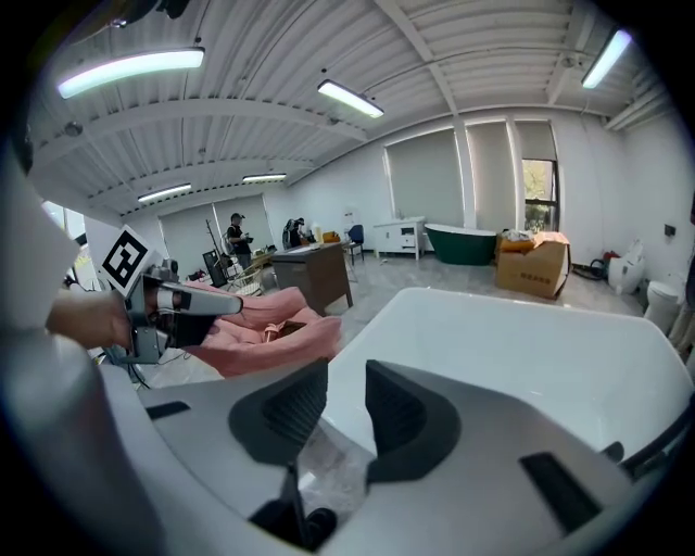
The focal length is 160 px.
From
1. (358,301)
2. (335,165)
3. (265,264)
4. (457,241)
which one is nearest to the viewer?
(358,301)

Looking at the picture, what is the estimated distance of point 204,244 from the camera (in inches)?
152.01

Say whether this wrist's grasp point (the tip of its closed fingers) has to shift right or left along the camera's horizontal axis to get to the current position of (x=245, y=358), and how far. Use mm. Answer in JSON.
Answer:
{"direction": "left", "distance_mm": 340}

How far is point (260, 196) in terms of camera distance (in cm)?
468.9

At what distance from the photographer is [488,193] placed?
228.4cm

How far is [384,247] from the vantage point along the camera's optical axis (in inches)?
138.08

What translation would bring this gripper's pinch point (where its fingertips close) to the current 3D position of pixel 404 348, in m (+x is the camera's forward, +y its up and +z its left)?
(0.625, -0.273, -0.267)

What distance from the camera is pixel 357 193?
12.809ft

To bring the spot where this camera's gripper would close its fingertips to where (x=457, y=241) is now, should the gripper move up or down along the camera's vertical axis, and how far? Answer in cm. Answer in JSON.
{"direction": "up", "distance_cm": 68.5}

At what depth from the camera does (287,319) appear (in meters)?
1.024

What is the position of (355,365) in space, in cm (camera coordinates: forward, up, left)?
(50.9, -28.4, -1.7)

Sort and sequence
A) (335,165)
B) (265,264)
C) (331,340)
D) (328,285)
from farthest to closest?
(265,264) → (335,165) → (328,285) → (331,340)

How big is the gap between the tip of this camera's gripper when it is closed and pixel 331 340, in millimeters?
636

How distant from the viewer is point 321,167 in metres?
4.202

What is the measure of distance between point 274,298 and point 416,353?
36.38 inches

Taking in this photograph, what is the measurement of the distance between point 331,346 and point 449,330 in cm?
59.1

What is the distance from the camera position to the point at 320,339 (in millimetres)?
628

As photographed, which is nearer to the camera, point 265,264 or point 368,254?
point 368,254

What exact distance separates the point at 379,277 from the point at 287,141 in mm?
3384

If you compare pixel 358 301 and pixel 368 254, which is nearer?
pixel 358 301

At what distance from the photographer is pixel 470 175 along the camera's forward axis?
2.314m

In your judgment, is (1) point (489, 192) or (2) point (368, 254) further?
(2) point (368, 254)

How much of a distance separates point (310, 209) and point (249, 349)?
544.1 cm

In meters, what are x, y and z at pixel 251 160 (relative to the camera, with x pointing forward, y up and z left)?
(2.894, 2.748, 2.262)

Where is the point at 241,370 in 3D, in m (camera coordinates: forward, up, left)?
(0.464, -0.315, 0.379)

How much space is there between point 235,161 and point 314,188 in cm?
246.6

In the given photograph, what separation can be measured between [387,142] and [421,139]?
0.775 m
